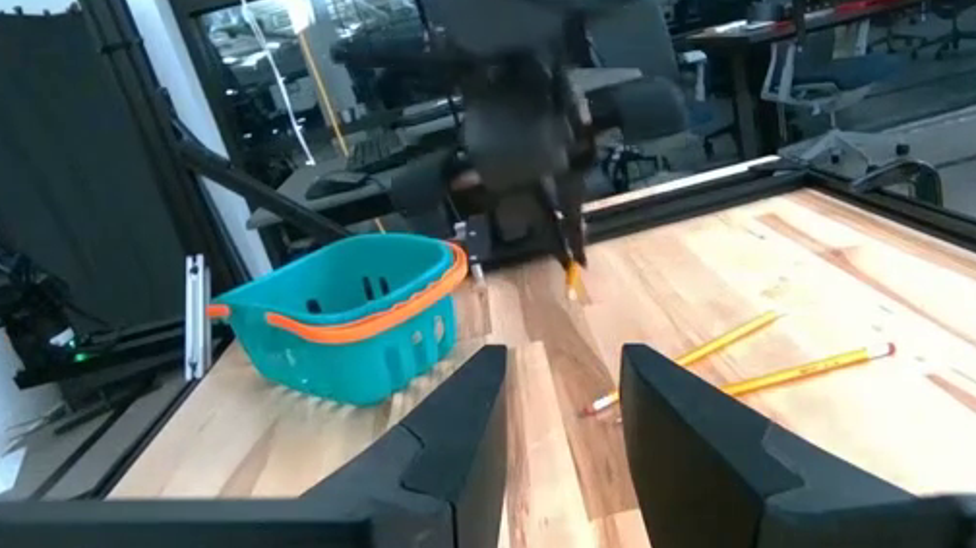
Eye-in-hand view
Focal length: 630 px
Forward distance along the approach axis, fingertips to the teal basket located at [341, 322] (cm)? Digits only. 32.6
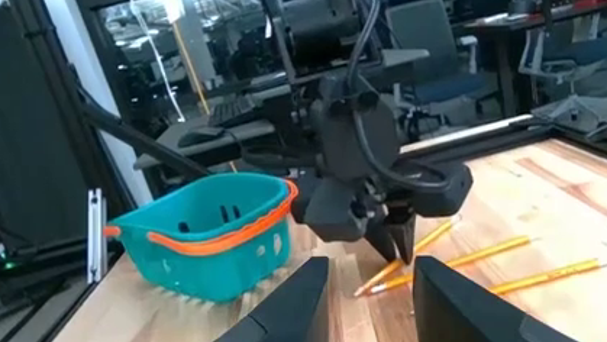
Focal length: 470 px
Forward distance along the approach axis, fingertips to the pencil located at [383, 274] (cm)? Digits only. 33.6
